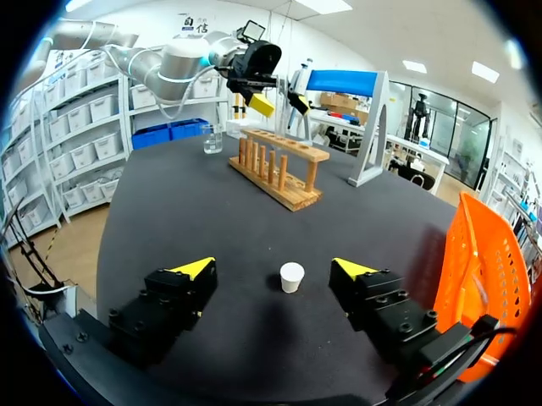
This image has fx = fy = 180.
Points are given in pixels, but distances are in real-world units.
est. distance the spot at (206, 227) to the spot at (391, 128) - 630.1 cm
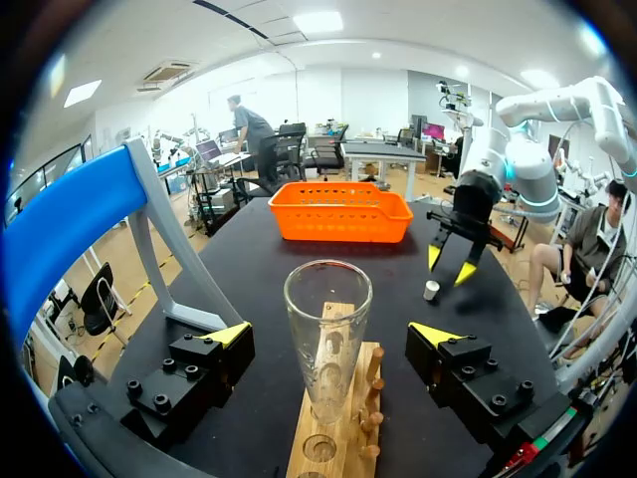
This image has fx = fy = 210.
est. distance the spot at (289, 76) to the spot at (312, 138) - 217.2 cm
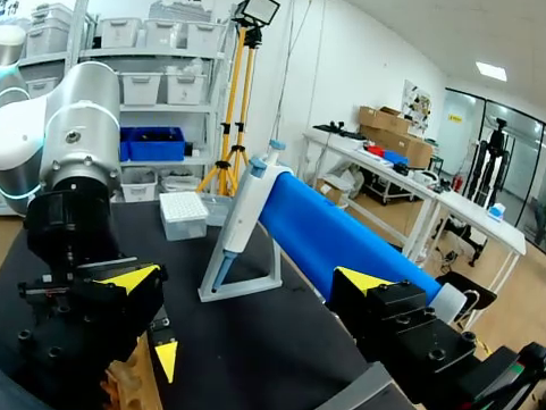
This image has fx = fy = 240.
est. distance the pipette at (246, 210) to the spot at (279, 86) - 247.3 cm
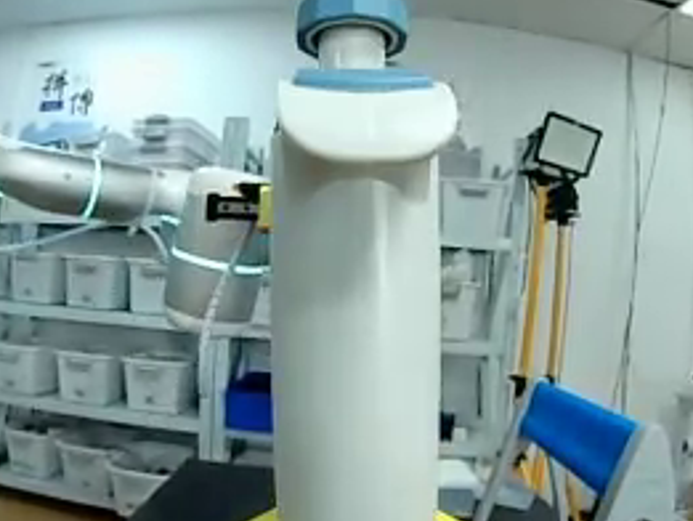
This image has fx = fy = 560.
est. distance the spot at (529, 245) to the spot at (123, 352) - 196.9 cm
